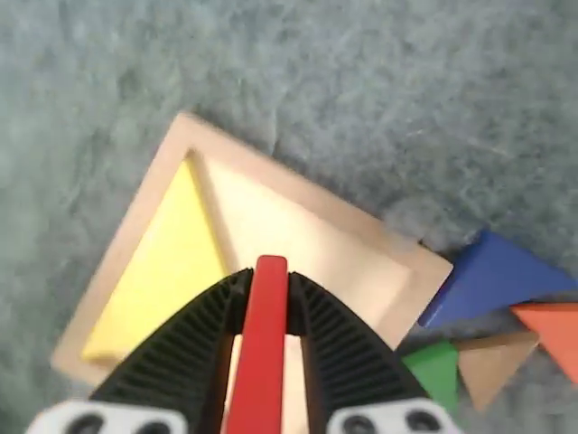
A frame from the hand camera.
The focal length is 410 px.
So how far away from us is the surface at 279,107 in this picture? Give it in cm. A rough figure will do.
16
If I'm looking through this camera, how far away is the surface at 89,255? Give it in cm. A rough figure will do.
18
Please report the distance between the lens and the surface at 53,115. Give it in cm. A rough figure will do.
16
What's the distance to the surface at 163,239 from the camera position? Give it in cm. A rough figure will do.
17
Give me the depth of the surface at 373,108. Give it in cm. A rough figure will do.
16
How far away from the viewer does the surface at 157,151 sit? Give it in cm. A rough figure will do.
16
